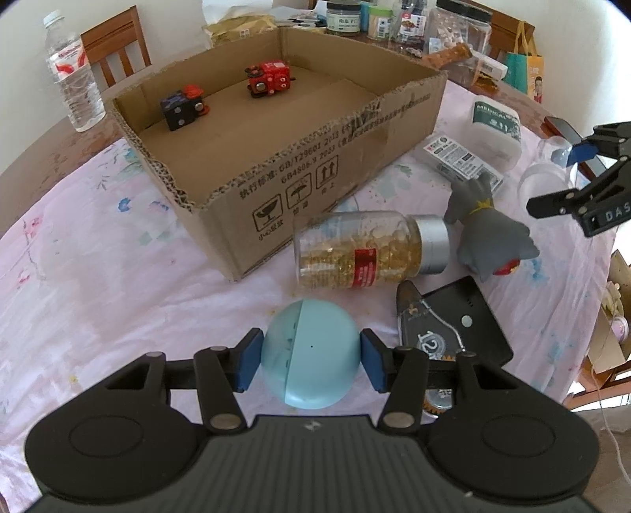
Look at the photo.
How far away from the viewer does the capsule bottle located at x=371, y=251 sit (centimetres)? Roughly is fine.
around 16cm
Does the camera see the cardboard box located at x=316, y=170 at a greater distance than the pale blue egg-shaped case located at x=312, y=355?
yes
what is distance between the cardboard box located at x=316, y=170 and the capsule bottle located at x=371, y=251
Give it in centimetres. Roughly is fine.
around 6cm
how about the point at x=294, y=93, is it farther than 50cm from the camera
no
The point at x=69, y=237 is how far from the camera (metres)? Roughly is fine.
around 0.21m
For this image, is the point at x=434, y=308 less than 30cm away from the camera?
yes
